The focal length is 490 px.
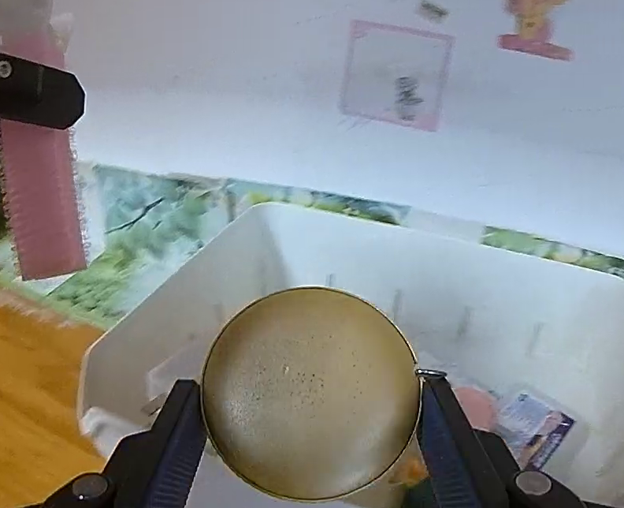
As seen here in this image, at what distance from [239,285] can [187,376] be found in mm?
161

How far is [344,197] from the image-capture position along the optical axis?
1.231 feet

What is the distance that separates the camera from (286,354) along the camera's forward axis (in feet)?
0.369

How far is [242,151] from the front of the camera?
38.8 centimetres

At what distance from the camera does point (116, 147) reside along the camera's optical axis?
430mm

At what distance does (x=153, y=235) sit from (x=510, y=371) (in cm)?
34.7

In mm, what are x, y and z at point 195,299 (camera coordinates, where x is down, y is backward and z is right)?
(30, -321, -79)

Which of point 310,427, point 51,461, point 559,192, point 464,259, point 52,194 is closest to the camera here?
point 310,427

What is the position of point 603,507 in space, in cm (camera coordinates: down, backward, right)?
(4.6, -6.9, 5.4)

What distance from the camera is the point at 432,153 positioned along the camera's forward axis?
33.7cm

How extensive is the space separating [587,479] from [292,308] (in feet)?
0.874

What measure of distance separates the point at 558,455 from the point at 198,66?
1.244ft

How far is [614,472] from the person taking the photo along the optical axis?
24.3 cm

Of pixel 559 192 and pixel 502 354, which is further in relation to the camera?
pixel 502 354

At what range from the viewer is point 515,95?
0.976ft

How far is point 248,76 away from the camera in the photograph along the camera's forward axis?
0.358 meters

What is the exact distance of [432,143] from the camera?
33.4 centimetres

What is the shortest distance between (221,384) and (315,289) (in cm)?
3.3

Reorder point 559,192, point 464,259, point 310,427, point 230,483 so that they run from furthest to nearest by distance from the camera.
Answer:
point 464,259 > point 559,192 > point 230,483 > point 310,427

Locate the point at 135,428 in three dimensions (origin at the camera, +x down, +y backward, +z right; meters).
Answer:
(0.075, -0.190, -0.076)

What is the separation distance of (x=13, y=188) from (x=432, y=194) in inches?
11.23

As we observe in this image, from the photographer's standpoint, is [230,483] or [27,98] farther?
[230,483]

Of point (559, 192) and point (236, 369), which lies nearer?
point (236, 369)
